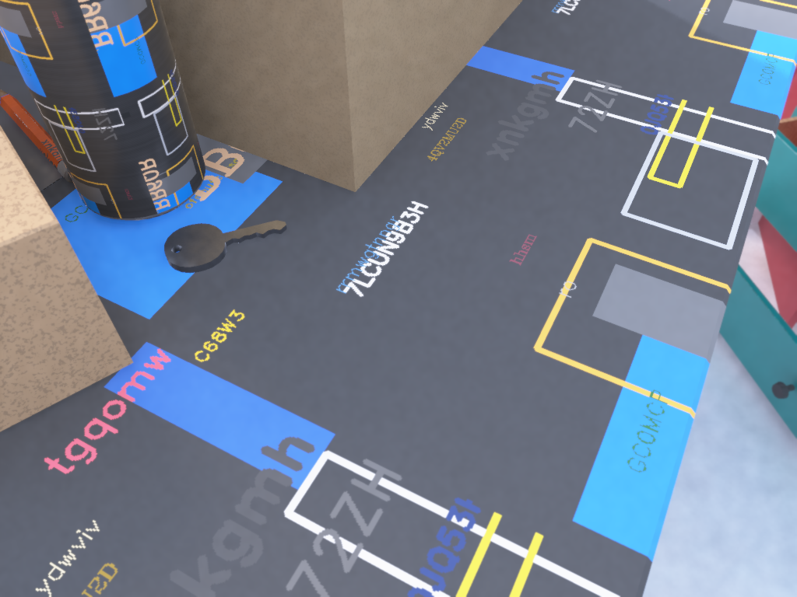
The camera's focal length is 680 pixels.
estimated depth of the key @ <209, 244> (cm): 27
the key @ <209, 244> to the spot at pixel <111, 37> dist (cm): 8
camera range to the spot at pixel <624, 348> (cm): 24
